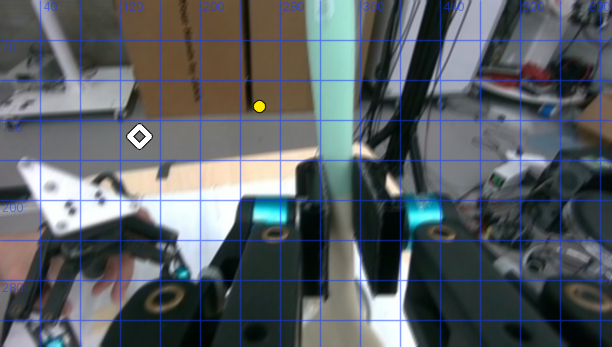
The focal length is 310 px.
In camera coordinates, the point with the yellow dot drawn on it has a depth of seven feet.
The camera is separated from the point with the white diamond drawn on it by six feet.
